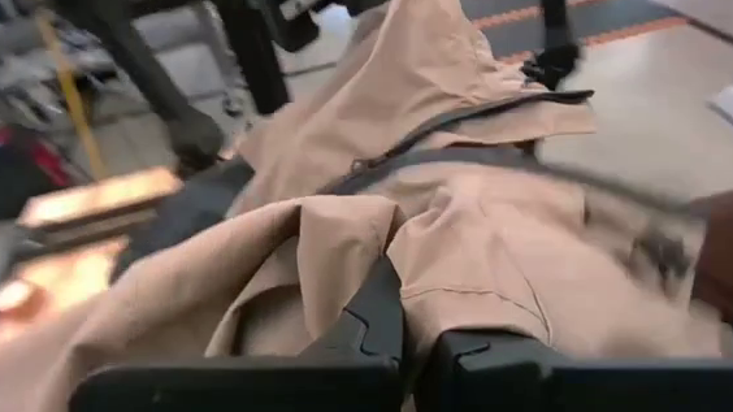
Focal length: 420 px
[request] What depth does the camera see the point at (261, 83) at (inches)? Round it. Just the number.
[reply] 41
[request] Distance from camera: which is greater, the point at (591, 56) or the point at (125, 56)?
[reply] point at (591, 56)
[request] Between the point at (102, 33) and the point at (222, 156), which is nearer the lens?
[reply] point at (102, 33)
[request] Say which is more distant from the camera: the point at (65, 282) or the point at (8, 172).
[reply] point at (8, 172)
